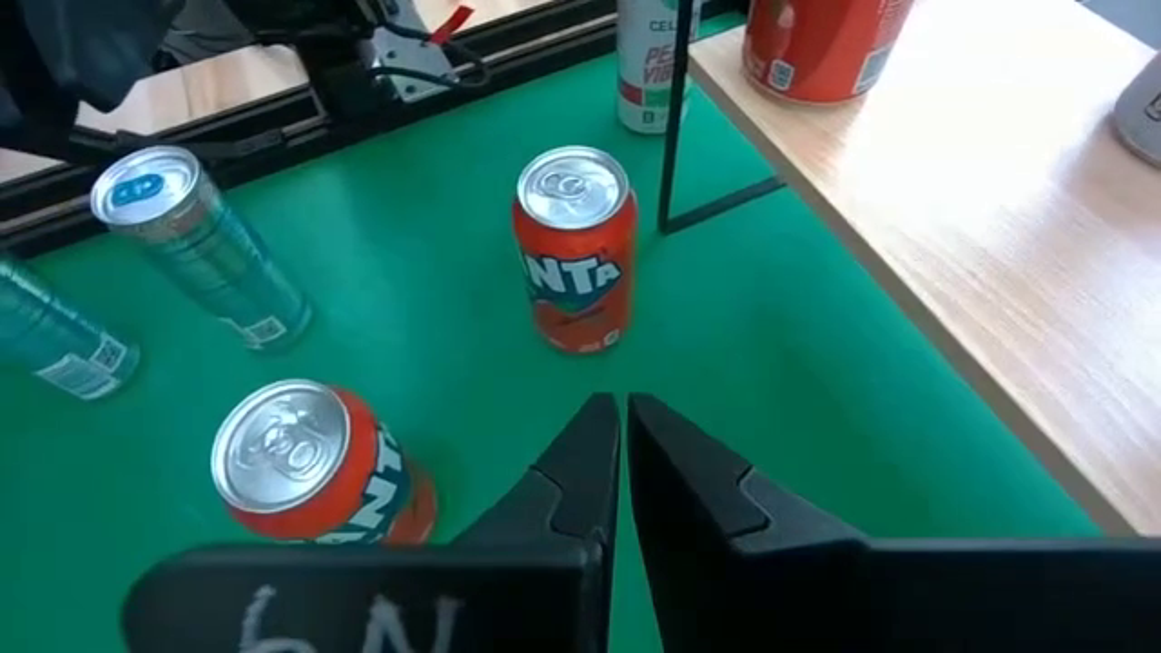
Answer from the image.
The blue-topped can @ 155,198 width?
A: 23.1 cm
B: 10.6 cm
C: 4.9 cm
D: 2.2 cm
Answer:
C: 4.9 cm
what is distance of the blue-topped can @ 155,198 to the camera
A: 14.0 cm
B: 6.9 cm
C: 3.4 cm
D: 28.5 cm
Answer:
D: 28.5 cm
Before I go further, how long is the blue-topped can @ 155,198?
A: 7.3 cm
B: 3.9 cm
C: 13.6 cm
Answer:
C: 13.6 cm
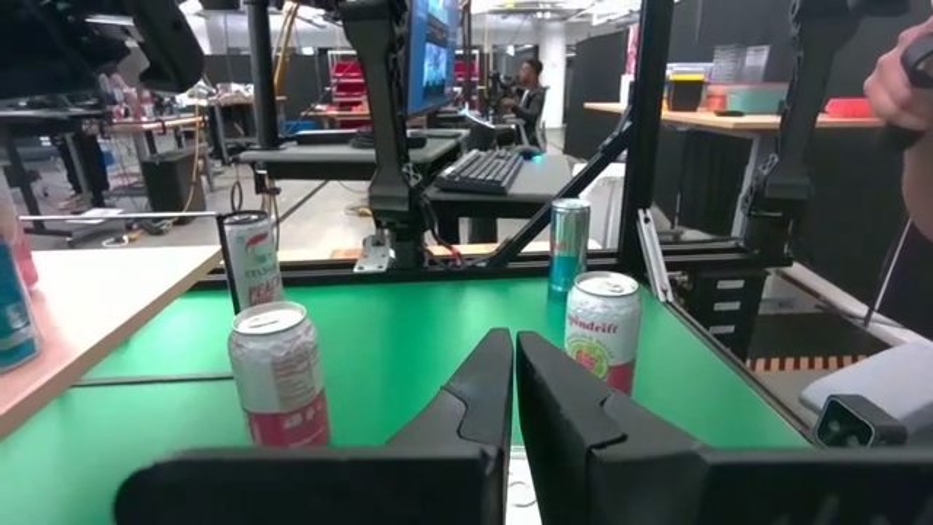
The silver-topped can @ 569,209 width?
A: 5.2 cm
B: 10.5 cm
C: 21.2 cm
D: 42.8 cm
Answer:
A: 5.2 cm
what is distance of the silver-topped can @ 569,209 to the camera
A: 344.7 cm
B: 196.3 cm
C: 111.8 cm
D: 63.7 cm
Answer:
D: 63.7 cm
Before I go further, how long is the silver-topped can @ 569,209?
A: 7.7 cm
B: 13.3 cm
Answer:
B: 13.3 cm
